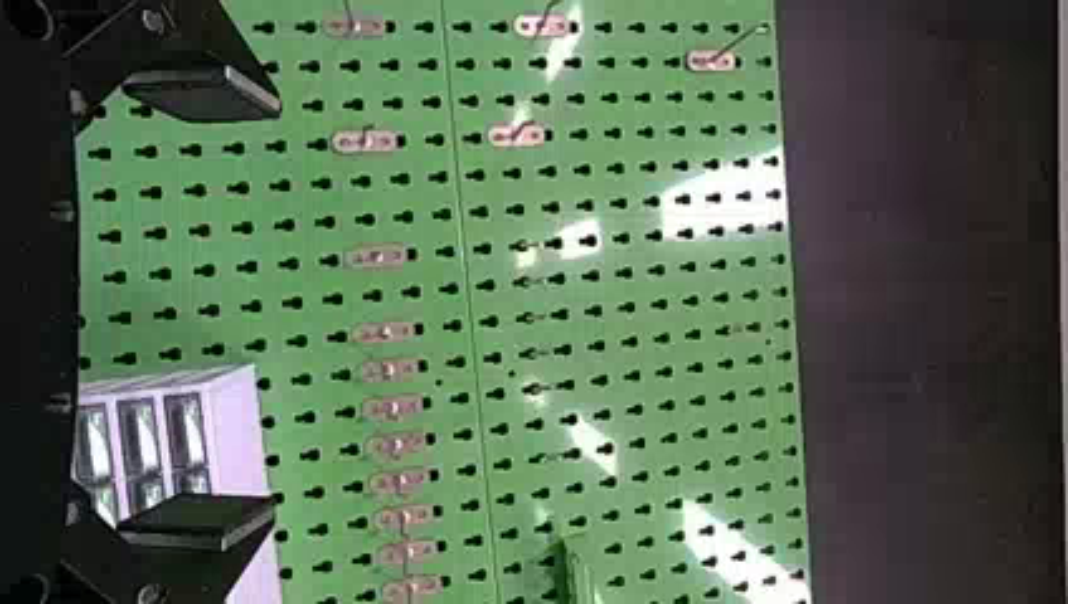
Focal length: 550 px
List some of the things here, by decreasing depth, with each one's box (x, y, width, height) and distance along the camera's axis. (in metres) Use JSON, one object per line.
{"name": "green pegboard", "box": [81, 0, 728, 604], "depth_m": 0.749}
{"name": "white drawer organizer", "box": [73, 365, 209, 239], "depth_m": 0.524}

